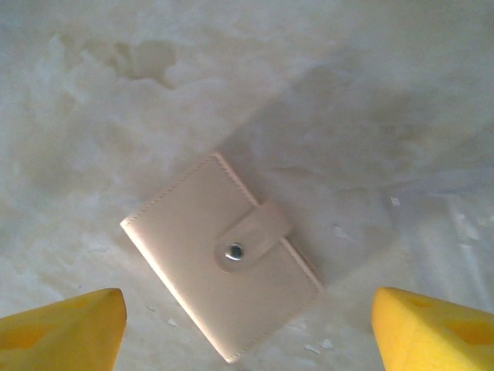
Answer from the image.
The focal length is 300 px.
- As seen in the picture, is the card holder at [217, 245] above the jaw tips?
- yes
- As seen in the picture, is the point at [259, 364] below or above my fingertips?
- below
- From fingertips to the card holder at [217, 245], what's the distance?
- 78 millimetres
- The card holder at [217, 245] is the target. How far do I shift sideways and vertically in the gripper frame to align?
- left 17 millimetres and down 30 millimetres
